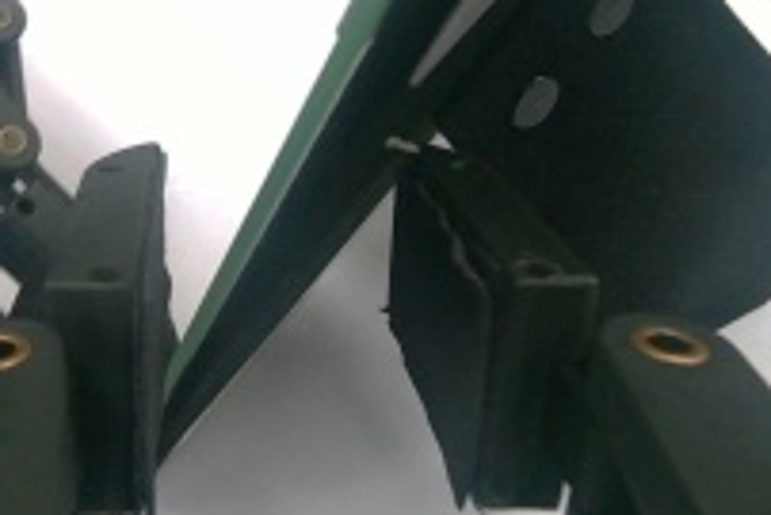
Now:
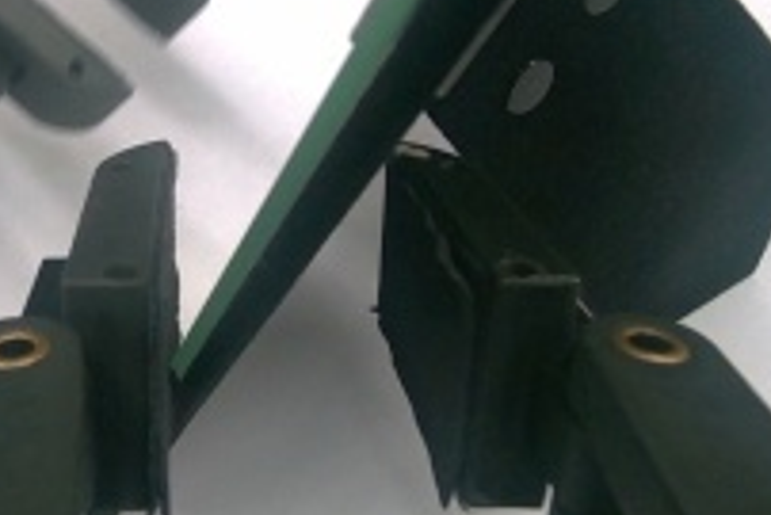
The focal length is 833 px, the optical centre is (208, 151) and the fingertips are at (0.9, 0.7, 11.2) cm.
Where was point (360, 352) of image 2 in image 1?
[368, 361]
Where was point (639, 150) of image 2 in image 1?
[646, 162]
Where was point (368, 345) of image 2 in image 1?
[376, 354]
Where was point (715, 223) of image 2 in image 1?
[729, 246]
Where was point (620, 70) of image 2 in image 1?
[626, 91]
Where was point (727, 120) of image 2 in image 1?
[738, 143]
